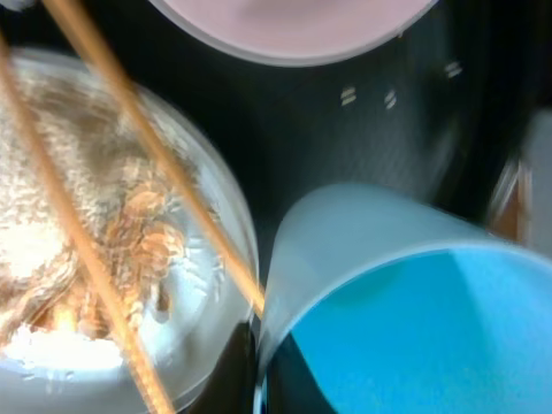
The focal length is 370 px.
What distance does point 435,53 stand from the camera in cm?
16.4

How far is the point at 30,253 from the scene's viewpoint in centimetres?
15.7

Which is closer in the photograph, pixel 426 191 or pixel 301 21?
pixel 301 21

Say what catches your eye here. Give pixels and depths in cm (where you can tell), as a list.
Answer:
- light-blue cup (449,334)
- pale plate (58,359): 18.7 cm
- wooden chopsticks (104,286): 16.9 cm

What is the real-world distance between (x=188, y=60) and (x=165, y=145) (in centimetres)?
3.7

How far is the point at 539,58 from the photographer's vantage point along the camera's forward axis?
162 millimetres

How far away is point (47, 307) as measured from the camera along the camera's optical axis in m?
0.169

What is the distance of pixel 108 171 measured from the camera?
0.156 meters

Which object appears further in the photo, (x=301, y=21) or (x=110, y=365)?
(x=110, y=365)

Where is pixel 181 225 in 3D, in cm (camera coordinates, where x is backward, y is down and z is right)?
(-17.0, 0.9, -4.4)

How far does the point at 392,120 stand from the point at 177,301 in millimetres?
135

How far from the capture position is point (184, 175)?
6.13 inches

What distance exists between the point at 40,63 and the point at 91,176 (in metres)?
0.046

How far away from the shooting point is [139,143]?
15.5cm

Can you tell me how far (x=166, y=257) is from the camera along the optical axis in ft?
0.573

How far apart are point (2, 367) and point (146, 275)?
9.0 centimetres

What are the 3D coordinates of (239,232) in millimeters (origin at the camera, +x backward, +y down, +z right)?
(-169, 12, -17)
